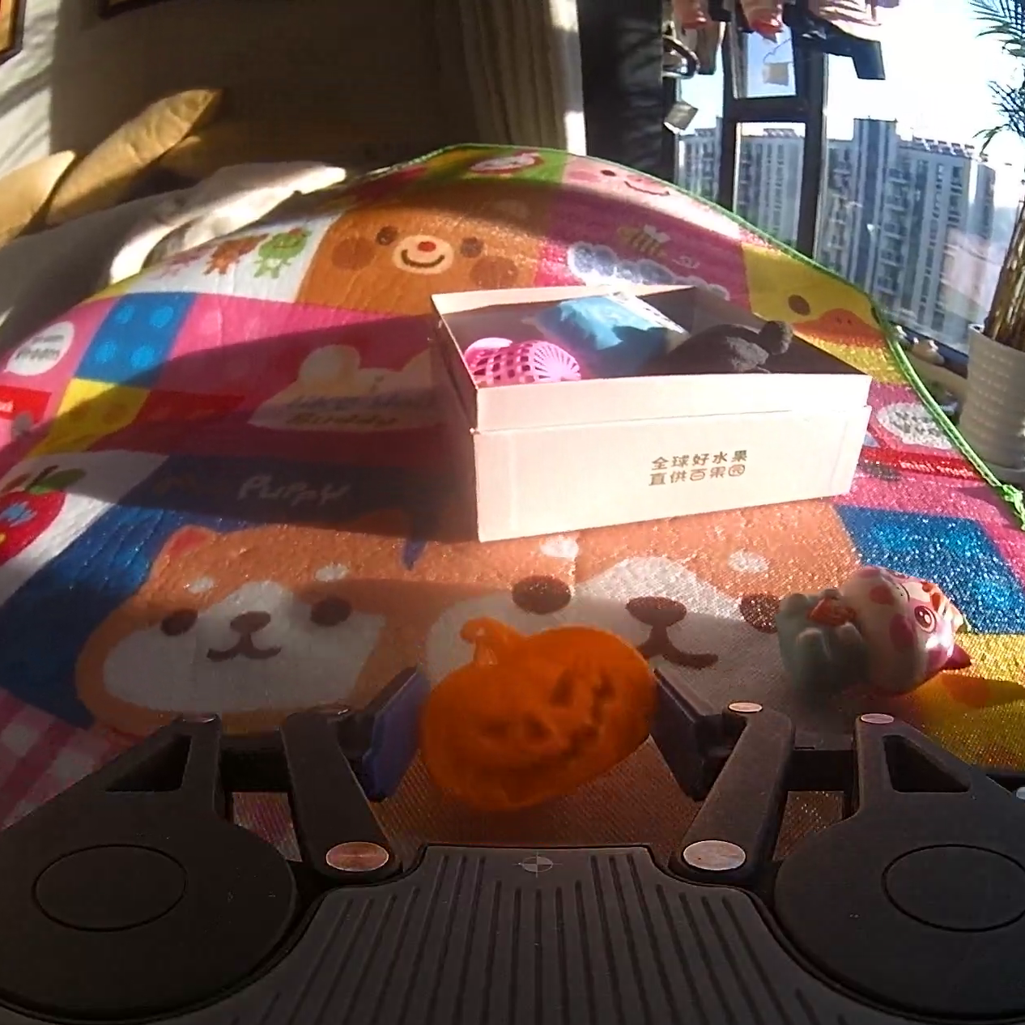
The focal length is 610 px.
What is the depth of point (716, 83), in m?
2.53
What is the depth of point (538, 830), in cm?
14.7
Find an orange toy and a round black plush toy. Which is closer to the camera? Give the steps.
Orange toy: pixel (521, 725), depth ≈ 12.4 cm
Round black plush toy: pixel (724, 349), depth ≈ 28.5 cm
Comparison: 12.4 < 28.5
Answer: orange toy
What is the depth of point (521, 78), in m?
0.77
